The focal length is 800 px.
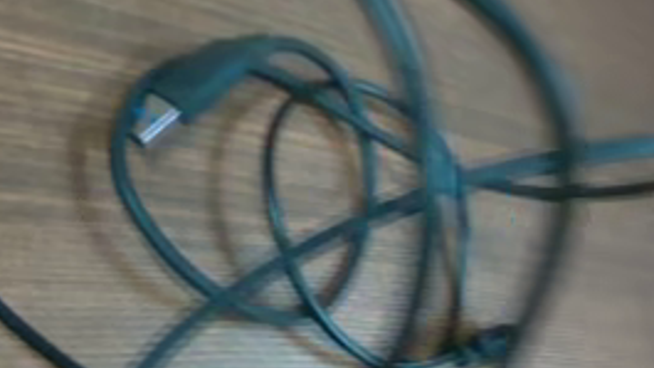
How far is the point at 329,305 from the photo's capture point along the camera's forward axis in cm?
23.8

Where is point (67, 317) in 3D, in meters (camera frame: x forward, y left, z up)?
(0.180, 0.061, -0.031)

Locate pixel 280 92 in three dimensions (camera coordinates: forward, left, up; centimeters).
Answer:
(25.1, 1.6, 2.8)

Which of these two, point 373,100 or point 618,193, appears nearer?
point 373,100

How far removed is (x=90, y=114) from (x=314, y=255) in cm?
7.9

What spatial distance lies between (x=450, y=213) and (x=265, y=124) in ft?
0.269

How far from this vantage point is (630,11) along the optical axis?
17.29 inches

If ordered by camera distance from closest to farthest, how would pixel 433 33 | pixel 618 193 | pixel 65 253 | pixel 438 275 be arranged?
pixel 65 253 → pixel 438 275 → pixel 433 33 → pixel 618 193

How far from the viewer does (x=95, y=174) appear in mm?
197

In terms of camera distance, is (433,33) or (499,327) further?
(433,33)

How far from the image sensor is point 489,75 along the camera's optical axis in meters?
0.333

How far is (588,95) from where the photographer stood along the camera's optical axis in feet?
1.253

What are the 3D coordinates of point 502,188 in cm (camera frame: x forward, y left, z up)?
(31.5, -6.4, -0.2)

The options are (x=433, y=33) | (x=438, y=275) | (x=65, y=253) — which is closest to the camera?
(x=65, y=253)

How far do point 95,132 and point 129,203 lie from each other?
2.1cm

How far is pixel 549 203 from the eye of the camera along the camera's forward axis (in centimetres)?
33.3

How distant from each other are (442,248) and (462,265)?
0.42 inches

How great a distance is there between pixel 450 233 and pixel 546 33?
13.2 cm

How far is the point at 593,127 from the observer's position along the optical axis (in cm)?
37.7

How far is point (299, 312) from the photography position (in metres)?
0.229

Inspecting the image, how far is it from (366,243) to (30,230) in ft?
0.365

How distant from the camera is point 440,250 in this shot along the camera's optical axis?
0.918 ft

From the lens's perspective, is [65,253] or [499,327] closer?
[65,253]
